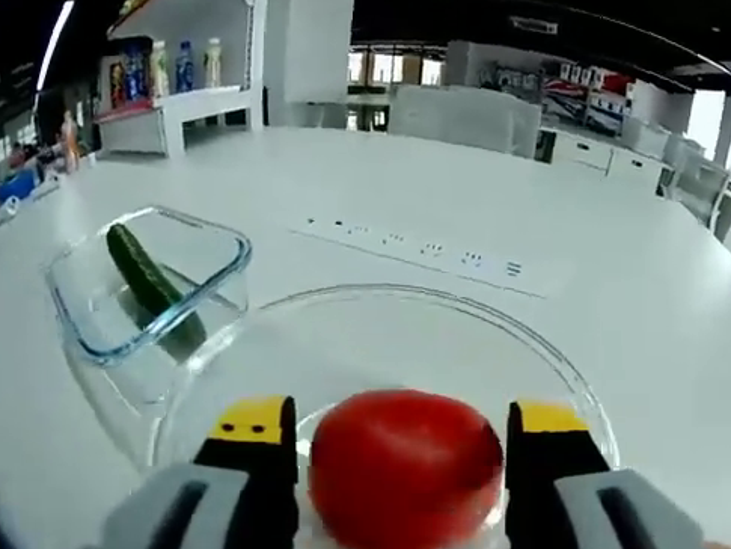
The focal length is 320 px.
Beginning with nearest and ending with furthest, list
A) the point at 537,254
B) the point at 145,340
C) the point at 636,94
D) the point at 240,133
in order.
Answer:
the point at 145,340, the point at 537,254, the point at 240,133, the point at 636,94

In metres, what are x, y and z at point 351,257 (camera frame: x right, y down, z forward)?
(-0.013, -0.016, 0.302)

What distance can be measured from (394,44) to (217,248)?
682.1 cm

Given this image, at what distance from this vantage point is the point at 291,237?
0.334 metres

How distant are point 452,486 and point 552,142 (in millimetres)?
2160

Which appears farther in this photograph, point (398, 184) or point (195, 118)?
point (195, 118)

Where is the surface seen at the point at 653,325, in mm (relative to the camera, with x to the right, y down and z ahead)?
(260, 54, 200)

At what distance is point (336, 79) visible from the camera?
2793mm

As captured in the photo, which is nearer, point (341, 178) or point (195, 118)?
point (341, 178)

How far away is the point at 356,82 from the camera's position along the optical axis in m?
5.841

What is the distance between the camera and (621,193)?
21.09 inches

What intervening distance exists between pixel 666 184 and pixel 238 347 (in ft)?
8.019

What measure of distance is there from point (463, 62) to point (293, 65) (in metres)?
4.628

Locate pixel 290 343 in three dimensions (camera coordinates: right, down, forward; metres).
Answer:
(-0.052, 0.047, 0.211)

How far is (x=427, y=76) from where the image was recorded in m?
5.462

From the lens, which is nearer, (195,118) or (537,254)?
(537,254)

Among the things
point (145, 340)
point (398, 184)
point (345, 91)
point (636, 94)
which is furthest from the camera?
point (636, 94)

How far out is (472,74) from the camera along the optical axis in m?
5.395

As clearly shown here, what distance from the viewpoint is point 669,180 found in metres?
1.302

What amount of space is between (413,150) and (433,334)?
58.7 cm

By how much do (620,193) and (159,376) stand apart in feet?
2.758

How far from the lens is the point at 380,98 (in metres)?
2.469

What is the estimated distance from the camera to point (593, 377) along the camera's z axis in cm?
17.0
